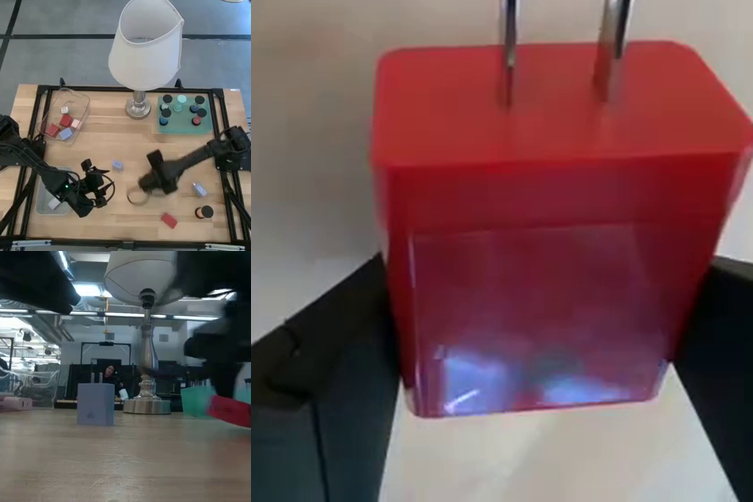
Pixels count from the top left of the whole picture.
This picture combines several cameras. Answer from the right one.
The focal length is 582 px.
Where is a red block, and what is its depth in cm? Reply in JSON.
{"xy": [544, 224], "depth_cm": 7.3}
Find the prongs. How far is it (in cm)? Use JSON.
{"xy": [614, 29], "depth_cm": 7.1}
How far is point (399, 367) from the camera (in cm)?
9.2
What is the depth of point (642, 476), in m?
0.181
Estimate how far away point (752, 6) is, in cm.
11.4
